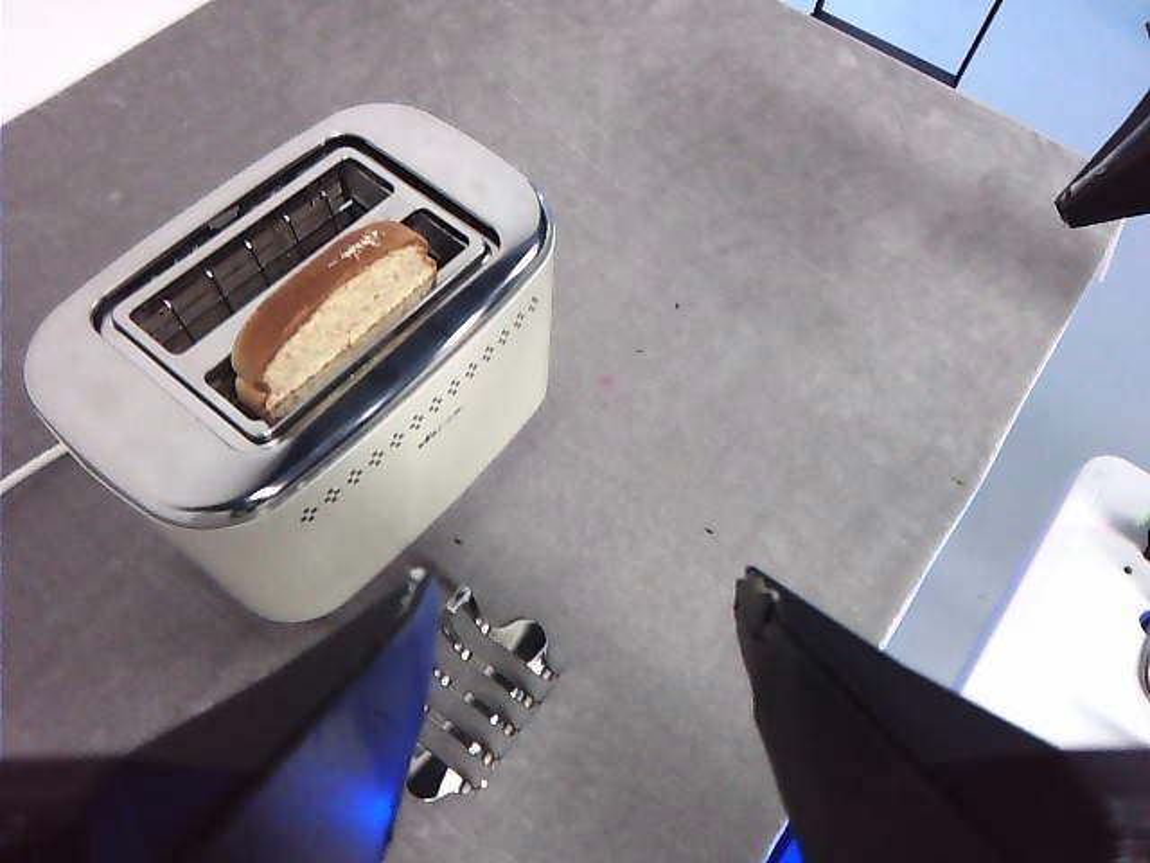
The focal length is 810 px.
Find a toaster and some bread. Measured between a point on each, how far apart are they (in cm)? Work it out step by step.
Toaster: pixel (293, 507), depth ≈ 36.8 cm
Bread: pixel (369, 277), depth ≈ 35.3 cm
Offset in the image plane ≈ 10.8 cm
Depth offset = 36.8 - 35.3 = 1.5 cm
Distance = √(offset in the image plane² + depth offset²) = √(10.8² + 1.5²) = 10.9 cm
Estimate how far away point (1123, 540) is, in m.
0.552
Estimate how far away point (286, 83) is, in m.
0.716
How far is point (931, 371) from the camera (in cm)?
61.5
